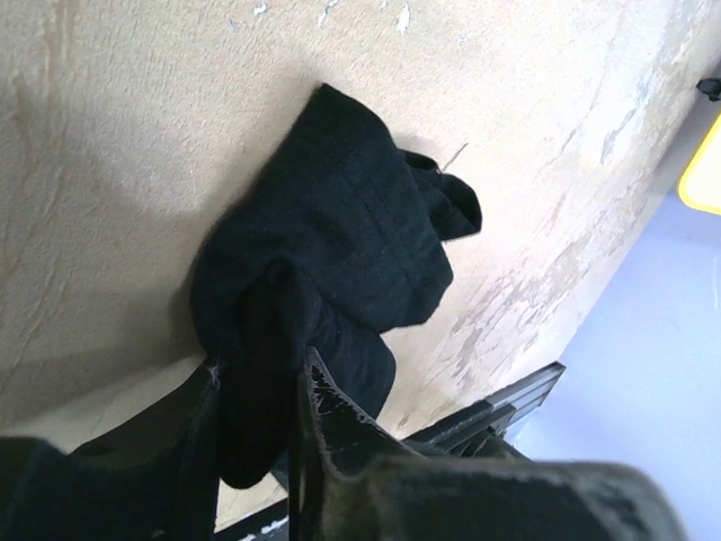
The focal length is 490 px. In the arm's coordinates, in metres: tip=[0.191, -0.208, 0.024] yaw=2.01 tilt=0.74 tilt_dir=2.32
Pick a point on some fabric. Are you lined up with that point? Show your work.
Fabric: pixel (321, 269)
Where the gripper would land, going straight down: (231, 324)
Gap right in the image ≈ 0.025 m
Gap up in the image ≈ 0.018 m
Image right, in the arm's axes = (cos(yaw), sin(yaw)) = (cos(2.01), sin(2.01)) = (-0.425, 0.905)
Image up, in the arm's axes = (-sin(yaw), cos(yaw)) = (-0.905, -0.425)
Move = gap right × image right + gap up × image up = 0.025 × (-0.425, 0.905) + 0.018 × (-0.905, -0.425) = (-0.027, 0.015) m
Goal = tip + move = (0.191, -0.208) + (-0.027, 0.015) = (0.164, -0.193) m
Length of the move = √((-0.027)² + 0.015²) = 0.031 m
Lined up (within 0.02 m)? 0.031 ≥ 0.02, so no
